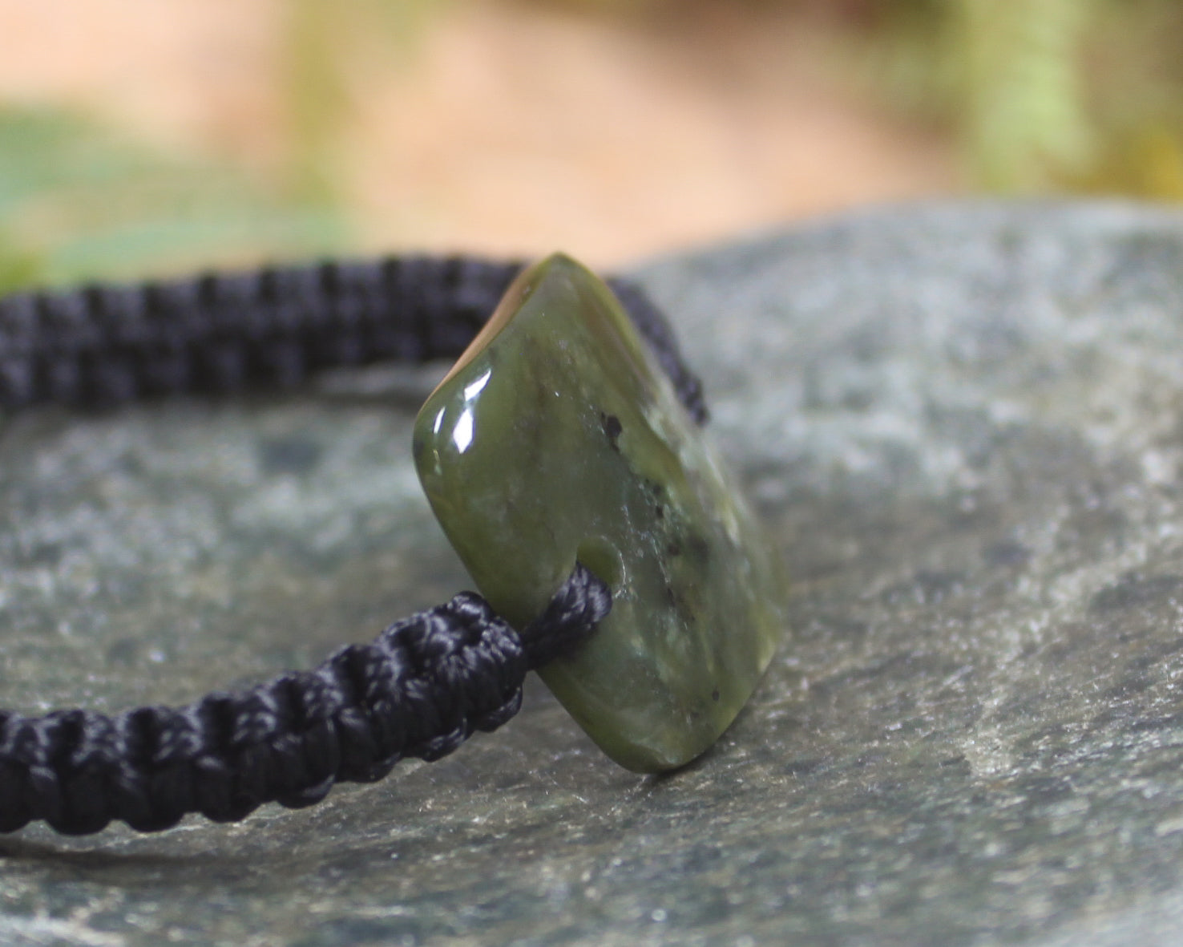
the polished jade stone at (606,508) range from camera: 90 mm.
